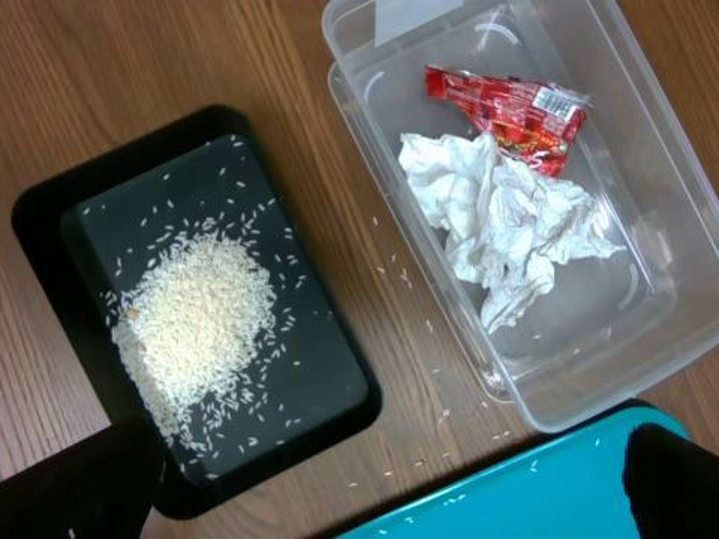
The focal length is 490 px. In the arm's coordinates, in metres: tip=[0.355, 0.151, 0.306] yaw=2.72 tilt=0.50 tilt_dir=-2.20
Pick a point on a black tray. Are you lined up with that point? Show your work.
Black tray: at (325, 390)
Going straight down, the gripper lands at: (350, 324)
Offset right in the image ≈ -0.019 m
Offset up in the image ≈ -0.055 m
Image right, in the arm's axes = (cos(yaw), sin(yaw)) = (cos(2.72), sin(2.72)) = (-0.912, 0.409)
Image up, in the arm's axes = (-sin(yaw), cos(yaw)) = (-0.409, -0.912)
Move = offset right × image right + offset up × image up = -0.019 × (-0.912, 0.409) + (-0.055) × (-0.409, -0.912) = (0.040, 0.042) m
Goal = tip + move = (0.355, 0.151) + (0.040, 0.042) = (0.395, 0.193) m
Length of the move = √(0.040² + 0.042²) = 0.058 m
Lined up (within 0.02 m)? 0.058 ≥ 0.02, so no
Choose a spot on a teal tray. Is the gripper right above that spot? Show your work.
Teal tray: at (548, 494)
Going straight down, the gripper lands at: (350, 324)
Offset right in the image ≈ 0.171 m
Offset up in the image ≈ -0.145 m
Image right, in the arm's axes = (cos(yaw), sin(yaw)) = (cos(2.72), sin(2.72)) = (-0.912, 0.409)
Image up, in the arm's axes = (-sin(yaw), cos(yaw)) = (-0.409, -0.912)
Move = offset right × image right + offset up × image up = 0.171 × (-0.912, 0.409) + (-0.145) × (-0.409, -0.912) = (-0.097, 0.202) m
Goal = tip + move = (0.355, 0.151) + (-0.097, 0.202) = (0.258, 0.353) m
Length of the move = √((-0.097)² + 0.202²) = 0.224 m
Lined up (within 0.02 m)? 0.224 ≥ 0.02, so no
